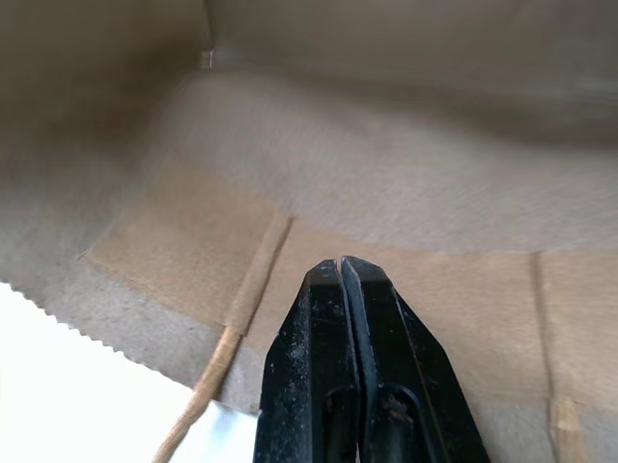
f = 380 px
Question: What depth would a depth sensor at the camera report for the spot at (186, 288)?
Answer: 4.3 in

Question: between the spot at (504, 358) and the inner paper at (406, 194) which is further from camera
Answer: the inner paper at (406, 194)

Question: How far is it from the spot at (214, 322) over to the inner paper at (406, 194)?
Answer: 3.2 in

Question: Is the distance from the camera to the spot at (264, 197) smaller than the distance from the camera to the spot at (222, 369)?
Answer: no

Question: Camera-to-spot at (115, 325) range?
Answer: 4.0 in

Question: how far between the spot at (115, 325) and the spot at (504, 358)
Answer: 4.0 in

Question: The spot at (511, 417) is how far from the camera?
Answer: 3.3 in

